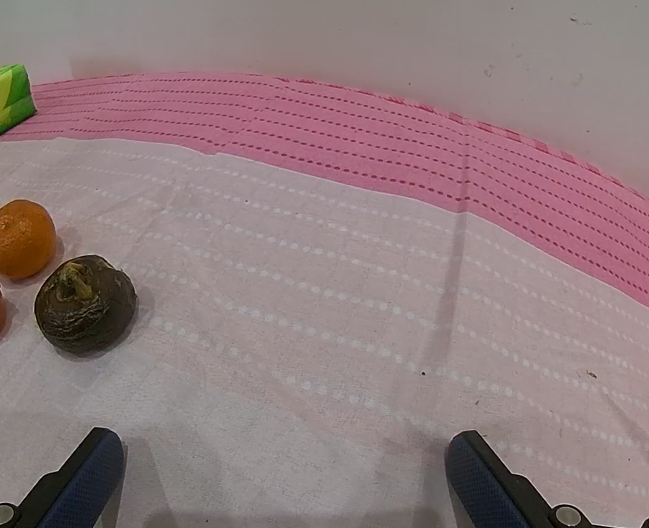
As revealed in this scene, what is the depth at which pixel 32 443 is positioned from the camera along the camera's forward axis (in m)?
0.092

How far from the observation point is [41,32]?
32.4 centimetres

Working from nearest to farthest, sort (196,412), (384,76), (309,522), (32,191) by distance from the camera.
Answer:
(309,522)
(196,412)
(32,191)
(384,76)

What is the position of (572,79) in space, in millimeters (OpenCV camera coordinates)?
(203, -157, 240)

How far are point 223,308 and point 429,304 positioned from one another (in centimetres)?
8.0

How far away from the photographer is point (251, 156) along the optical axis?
0.714 ft

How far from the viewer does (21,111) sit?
281mm

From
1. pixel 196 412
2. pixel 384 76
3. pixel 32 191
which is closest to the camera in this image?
pixel 196 412

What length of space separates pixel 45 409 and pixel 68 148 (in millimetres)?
209

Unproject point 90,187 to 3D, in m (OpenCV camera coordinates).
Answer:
(-0.135, -0.050, 0.193)

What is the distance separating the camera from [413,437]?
11.0 cm

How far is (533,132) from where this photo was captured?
0.283m

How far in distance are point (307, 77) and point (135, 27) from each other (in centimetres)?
19.5

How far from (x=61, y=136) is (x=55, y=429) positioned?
25.2cm

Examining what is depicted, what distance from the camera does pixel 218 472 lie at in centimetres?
9.7

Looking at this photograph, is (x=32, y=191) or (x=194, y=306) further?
(x=32, y=191)

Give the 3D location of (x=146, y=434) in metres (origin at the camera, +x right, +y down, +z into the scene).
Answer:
(-0.055, 0.052, 0.103)

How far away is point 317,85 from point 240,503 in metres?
0.305

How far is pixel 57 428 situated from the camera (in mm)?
98

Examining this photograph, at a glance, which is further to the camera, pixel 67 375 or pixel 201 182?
pixel 201 182

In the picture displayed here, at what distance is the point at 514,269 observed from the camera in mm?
170

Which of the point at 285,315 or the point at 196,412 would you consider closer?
the point at 196,412

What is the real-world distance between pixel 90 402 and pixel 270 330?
0.069 metres
